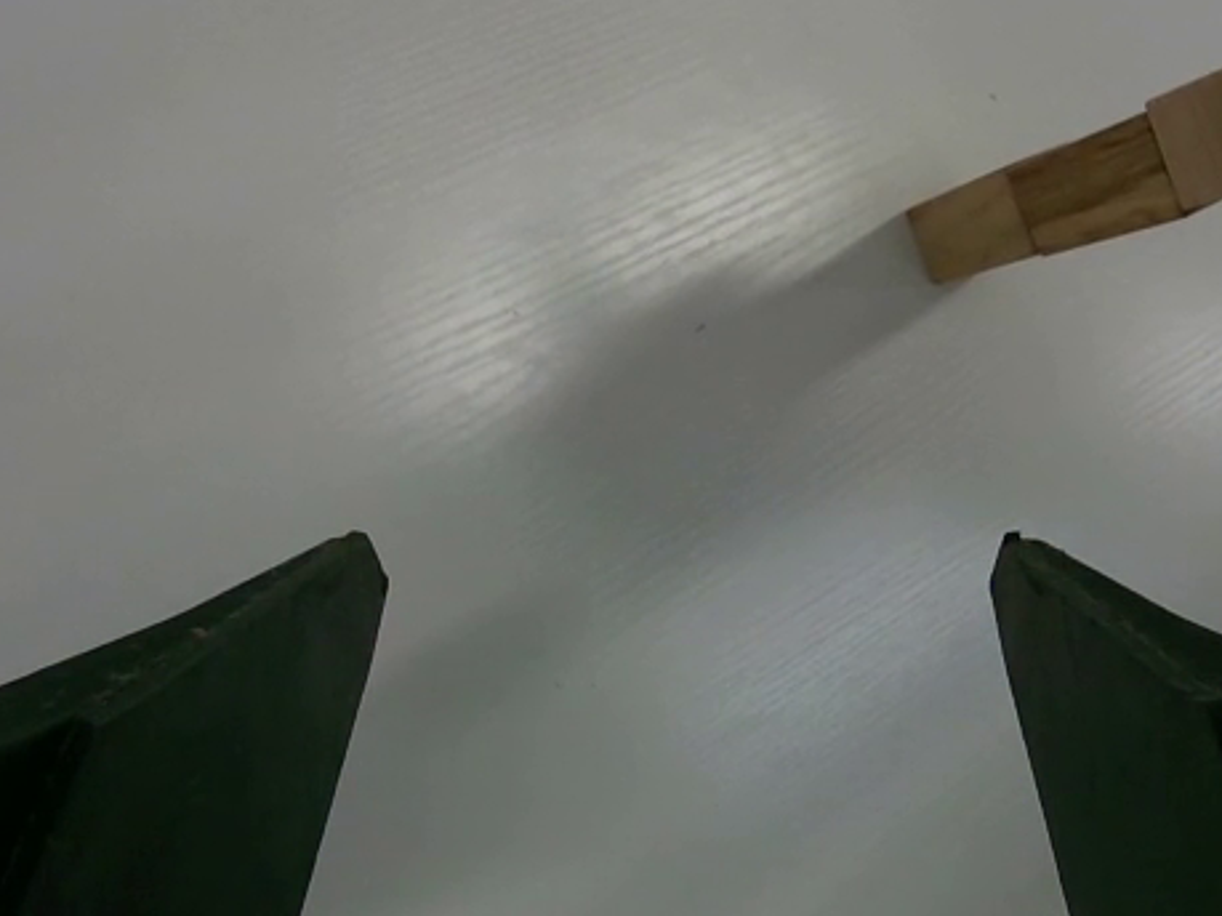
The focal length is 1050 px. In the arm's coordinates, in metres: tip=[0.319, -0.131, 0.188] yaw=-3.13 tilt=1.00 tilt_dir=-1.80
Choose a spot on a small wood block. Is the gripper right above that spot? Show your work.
Small wood block: pixel (1095, 190)
Where the gripper would land: (500, 543)
Error right in the image ≈ 0.151 m
Error up in the image ≈ 0.098 m
Image right, in the arm's axes = (cos(yaw), sin(yaw)) = (cos(-3.13), sin(-3.13)) = (-1.000, -0.012)
Image up, in the arm's axes = (-sin(yaw), cos(yaw)) = (0.012, -1.000)
Move = error right × image right + error up × image up = 0.151 × (-1.000, -0.012) + 0.098 × (0.012, -1.000) = (-0.150, -0.100) m
Goal = tip + move = (0.319, -0.131) + (-0.150, -0.100) = (0.169, -0.231) m
Length of the move = √((-0.150)² + (-0.100)²) = 0.180 m
Lined up (within 0.02 m)? 0.180 ≥ 0.02, so no
